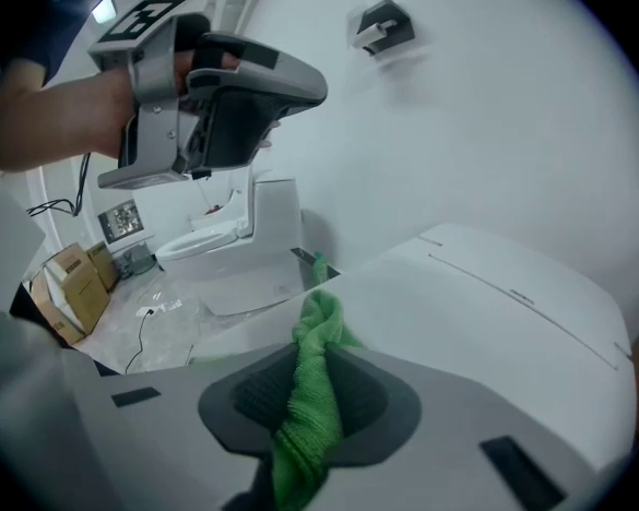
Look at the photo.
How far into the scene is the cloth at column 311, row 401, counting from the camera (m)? 0.078 m
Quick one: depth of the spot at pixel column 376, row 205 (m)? 0.611 m
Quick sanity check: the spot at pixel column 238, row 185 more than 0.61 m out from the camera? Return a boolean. True
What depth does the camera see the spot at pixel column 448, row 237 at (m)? 0.268 m
